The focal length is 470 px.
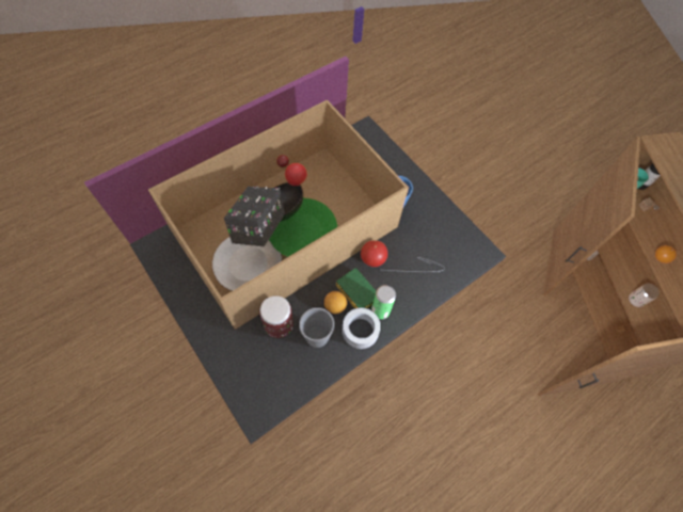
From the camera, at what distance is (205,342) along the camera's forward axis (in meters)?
1.33

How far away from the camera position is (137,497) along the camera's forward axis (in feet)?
6.49

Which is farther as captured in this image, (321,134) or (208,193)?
(321,134)

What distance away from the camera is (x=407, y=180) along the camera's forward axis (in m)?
1.50

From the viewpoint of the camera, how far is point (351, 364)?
52.04 inches

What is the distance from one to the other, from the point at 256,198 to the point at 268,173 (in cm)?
27.4

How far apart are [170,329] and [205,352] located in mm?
1095

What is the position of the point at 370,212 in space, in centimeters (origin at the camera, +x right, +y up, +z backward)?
(8.1, 12.0, -130.9)

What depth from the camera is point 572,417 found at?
2.19m

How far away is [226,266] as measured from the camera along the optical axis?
1434 mm

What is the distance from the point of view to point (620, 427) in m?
2.18

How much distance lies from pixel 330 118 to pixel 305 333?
2.244 feet

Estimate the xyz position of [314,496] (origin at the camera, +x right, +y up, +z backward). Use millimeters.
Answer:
(-116, -1022, -2006)

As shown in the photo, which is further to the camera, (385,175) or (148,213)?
(148,213)

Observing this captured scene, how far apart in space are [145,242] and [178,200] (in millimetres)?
193

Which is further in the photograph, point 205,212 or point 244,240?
point 205,212

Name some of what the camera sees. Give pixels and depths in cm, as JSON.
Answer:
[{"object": "plate", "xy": [242, 262], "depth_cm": 144.3}, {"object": "cup", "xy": [317, 326], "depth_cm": 136.3}, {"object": "box", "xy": [254, 216], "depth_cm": 125.5}, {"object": "sponge", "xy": [356, 289], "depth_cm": 138.9}]

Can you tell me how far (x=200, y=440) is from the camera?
2089 mm
